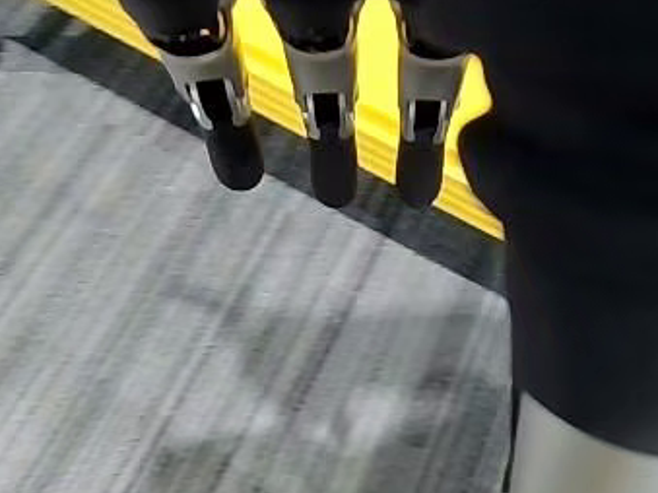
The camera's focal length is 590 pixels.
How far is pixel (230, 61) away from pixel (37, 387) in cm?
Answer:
The distance is about 54.7 centimetres.
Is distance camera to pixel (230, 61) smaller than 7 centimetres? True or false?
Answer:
false
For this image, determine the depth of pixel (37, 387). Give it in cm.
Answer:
Looks like 59.2 centimetres.
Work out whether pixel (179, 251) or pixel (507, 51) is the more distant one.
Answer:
pixel (179, 251)
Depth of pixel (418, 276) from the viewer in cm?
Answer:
63.3 centimetres from the camera.
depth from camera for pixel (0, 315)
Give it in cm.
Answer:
That's 62.2 centimetres.
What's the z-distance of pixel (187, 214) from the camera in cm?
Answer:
66.3 centimetres.
